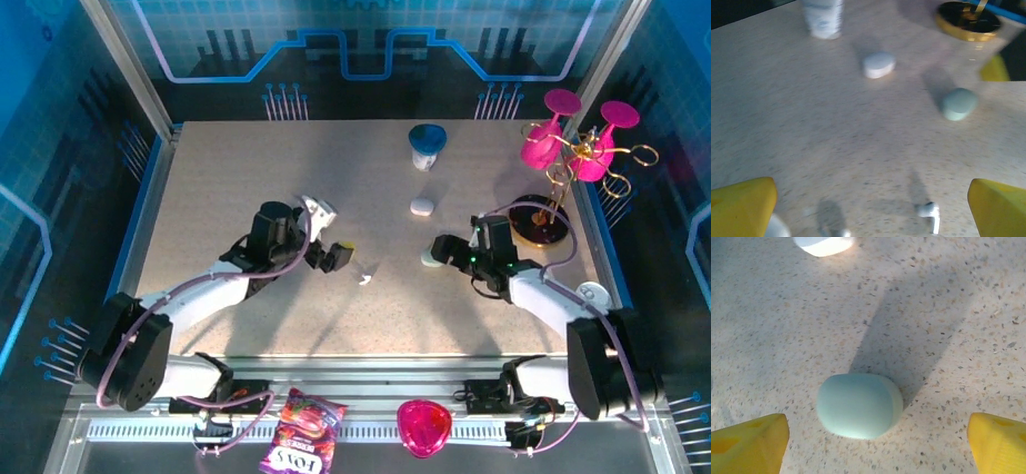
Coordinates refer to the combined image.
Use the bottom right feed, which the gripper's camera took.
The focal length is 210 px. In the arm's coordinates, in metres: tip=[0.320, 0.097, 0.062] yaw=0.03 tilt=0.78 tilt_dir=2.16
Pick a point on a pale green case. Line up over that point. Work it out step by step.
Pale green case: pixel (859, 404)
Going straight down, the gripper lands at: (915, 410)
Gap right in the image ≈ -0.028 m
Gap up in the image ≈ 0.006 m
Image right, in the arm's axes = (cos(yaw), sin(yaw)) = (cos(0.03), sin(0.03)) = (1.000, 0.030)
Image up, in the arm's axes = (-sin(yaw), cos(yaw)) = (-0.030, 1.000)
Move = gap right * image right + gap up * image up = -0.028 * (1.000, 0.030) + 0.006 * (-0.030, 1.000) = (-0.028, 0.005) m
Target = tip + move = (0.320, 0.097) + (-0.028, 0.005) = (0.292, 0.102) m
Length of the move = sqrt((-0.028)^2 + 0.005^2) = 0.028 m
Lined up to begin with (within 0.02 m)? 0.028 >= 0.02, so no
